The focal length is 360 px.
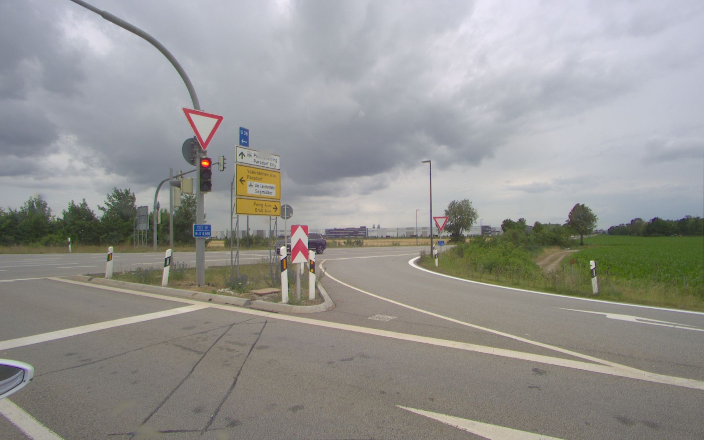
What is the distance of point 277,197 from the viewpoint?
1381 cm

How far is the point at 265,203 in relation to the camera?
13297mm

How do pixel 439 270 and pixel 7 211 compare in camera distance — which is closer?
pixel 439 270

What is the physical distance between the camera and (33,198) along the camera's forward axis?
37952mm

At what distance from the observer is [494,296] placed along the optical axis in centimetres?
947

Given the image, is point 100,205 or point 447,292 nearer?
point 447,292

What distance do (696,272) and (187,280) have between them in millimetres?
31519

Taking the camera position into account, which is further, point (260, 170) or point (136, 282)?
point (260, 170)

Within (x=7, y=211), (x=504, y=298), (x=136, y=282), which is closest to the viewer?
(x=504, y=298)

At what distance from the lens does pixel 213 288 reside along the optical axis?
9402 mm

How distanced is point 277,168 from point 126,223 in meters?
33.3

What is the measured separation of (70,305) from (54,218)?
4136cm

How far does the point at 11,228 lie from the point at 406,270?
135ft

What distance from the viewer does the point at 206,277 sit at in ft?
38.6

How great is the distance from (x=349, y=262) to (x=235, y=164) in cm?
1132

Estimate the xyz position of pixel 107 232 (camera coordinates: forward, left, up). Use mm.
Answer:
(38761, 26408, -616)

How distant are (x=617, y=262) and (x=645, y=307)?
29.1 m

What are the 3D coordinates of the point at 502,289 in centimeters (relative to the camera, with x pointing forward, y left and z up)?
(1172, -488, -195)

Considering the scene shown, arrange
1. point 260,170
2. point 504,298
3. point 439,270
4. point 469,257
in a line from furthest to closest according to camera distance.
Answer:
point 469,257, point 439,270, point 260,170, point 504,298

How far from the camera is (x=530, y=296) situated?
32.8ft

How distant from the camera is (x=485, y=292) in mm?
10620

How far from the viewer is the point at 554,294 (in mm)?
10937

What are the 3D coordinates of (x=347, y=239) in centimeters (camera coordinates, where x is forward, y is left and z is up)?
(6128, 88, -203)
